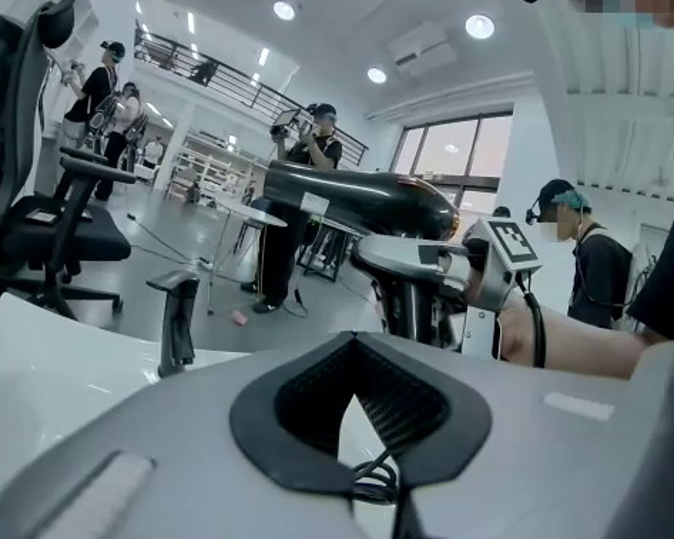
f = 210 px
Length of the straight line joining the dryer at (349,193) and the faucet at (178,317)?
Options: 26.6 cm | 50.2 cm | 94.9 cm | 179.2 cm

26.6 cm

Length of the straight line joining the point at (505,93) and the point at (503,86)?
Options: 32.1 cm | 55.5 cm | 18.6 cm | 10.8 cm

18.6 cm

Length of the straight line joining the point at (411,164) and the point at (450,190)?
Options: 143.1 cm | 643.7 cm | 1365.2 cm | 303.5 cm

143.1 cm

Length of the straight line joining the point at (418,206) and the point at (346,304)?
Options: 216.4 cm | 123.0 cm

216.4 cm

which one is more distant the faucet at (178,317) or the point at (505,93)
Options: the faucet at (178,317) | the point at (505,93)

the point at (505,93)

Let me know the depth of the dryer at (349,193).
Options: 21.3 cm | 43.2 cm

21.3 cm

